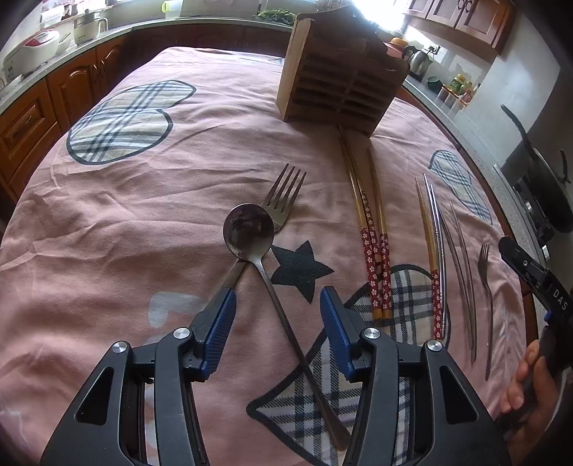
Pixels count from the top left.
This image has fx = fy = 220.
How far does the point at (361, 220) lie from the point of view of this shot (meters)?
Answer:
The camera is 0.183 m from the point at (361, 220).
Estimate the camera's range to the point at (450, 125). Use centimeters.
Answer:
Depth: 45.4 cm.
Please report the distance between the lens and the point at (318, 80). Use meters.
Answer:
It's roughly 0.206 m from the lens.
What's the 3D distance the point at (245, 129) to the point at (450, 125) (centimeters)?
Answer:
~65.5 cm
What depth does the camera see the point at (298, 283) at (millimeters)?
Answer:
The depth is 143 mm.
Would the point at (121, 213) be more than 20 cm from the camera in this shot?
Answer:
no
